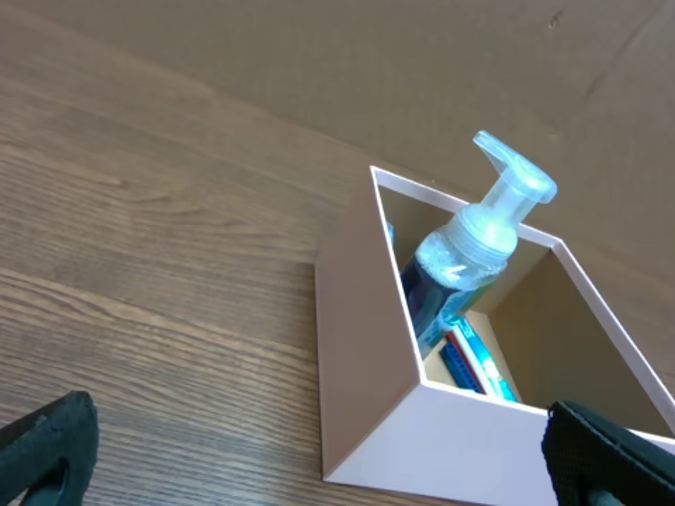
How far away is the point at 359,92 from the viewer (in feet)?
1.87

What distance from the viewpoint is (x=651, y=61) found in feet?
1.84

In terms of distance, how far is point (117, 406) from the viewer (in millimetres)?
232

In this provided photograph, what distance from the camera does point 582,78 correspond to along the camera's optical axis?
1.869ft

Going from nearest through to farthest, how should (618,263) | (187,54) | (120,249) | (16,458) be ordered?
(16,458) < (120,249) < (187,54) < (618,263)

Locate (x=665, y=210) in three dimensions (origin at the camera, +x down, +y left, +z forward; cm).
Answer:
(-6.5, -49.9, 70.3)

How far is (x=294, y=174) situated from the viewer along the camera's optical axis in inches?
19.41

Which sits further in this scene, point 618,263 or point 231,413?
point 618,263

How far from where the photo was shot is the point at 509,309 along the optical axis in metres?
0.42

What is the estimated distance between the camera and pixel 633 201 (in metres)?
0.69

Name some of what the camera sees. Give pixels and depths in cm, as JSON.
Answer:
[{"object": "bottle", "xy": [471, 253], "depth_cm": 27.6}, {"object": "container", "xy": [357, 338], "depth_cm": 26.5}]

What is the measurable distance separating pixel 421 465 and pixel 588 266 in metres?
0.54

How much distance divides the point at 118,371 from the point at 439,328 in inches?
7.76

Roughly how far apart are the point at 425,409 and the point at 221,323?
0.15 metres

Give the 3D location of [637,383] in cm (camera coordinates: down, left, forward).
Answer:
(8.3, -19.0, 29.2)

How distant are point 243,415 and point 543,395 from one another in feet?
0.78

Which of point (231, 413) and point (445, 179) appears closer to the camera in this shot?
point (231, 413)

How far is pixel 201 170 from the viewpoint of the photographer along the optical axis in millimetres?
423
